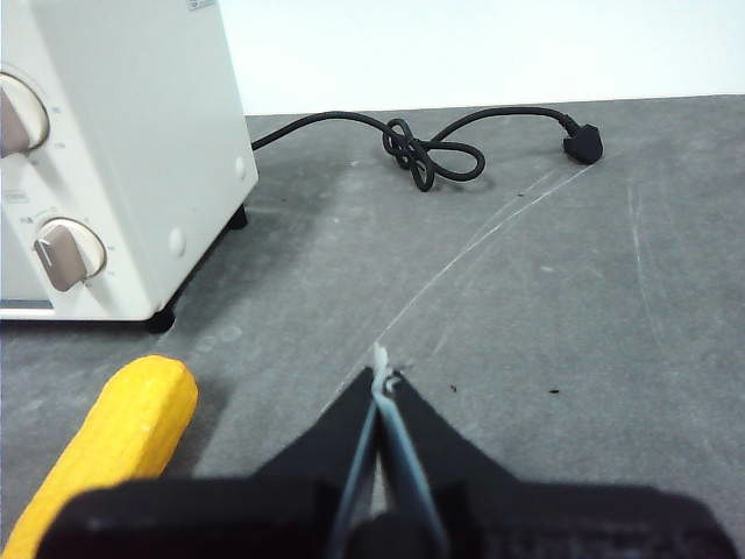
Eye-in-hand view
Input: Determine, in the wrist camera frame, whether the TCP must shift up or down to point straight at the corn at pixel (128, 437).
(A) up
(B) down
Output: B
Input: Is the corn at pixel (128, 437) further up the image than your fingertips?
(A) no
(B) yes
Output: A
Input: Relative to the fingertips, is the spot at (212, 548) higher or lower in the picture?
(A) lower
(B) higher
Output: A
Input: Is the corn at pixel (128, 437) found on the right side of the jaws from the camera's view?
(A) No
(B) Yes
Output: A
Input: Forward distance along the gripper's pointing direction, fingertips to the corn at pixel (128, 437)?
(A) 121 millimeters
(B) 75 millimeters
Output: B
